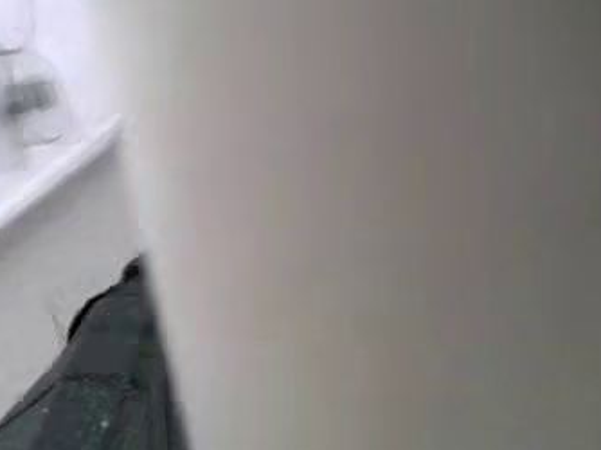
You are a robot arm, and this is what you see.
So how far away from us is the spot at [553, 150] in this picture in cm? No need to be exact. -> It's roughly 5 cm from the lens.
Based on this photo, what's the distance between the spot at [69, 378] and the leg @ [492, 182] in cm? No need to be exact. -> Just about 5 cm.
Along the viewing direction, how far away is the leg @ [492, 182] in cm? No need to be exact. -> The leg @ [492, 182] sits about 5 cm away.
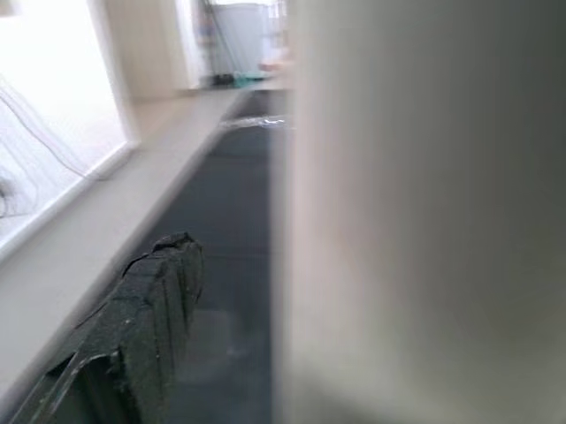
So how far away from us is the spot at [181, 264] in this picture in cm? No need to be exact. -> It's roughly 9 cm from the lens.
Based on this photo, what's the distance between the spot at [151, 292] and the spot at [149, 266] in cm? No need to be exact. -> Just about 1 cm.
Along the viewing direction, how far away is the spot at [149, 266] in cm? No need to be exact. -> The spot at [149, 266] sits about 8 cm away.
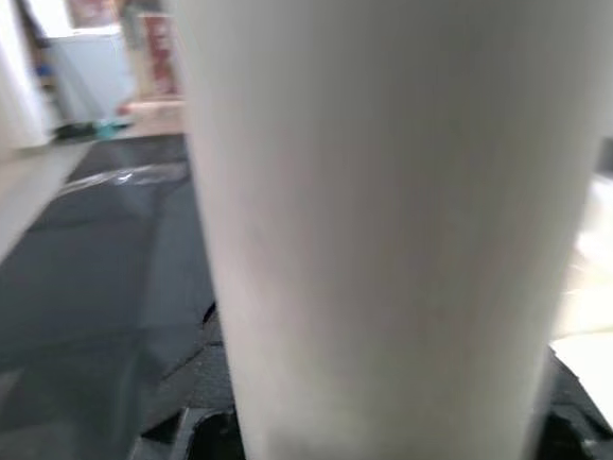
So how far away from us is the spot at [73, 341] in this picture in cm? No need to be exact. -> It's roughly 31 cm from the lens.
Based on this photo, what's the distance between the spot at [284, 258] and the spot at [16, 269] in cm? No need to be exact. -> Just about 44 cm.
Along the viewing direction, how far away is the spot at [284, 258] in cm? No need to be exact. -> The spot at [284, 258] sits about 5 cm away.
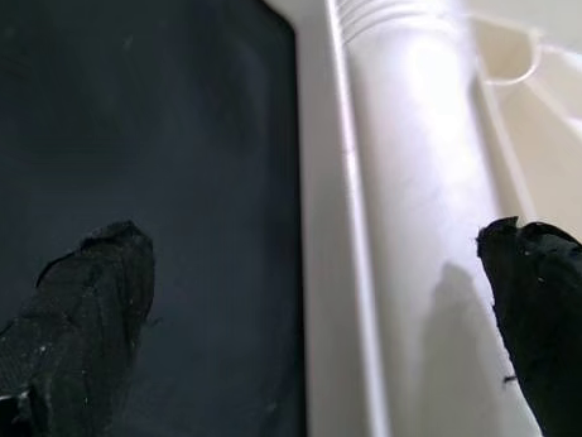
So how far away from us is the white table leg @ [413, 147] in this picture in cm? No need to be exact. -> It's roughly 14 cm from the lens.
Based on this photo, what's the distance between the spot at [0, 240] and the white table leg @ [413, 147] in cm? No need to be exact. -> Just about 11 cm.
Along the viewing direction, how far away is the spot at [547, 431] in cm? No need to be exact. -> The spot at [547, 431] sits about 8 cm away.
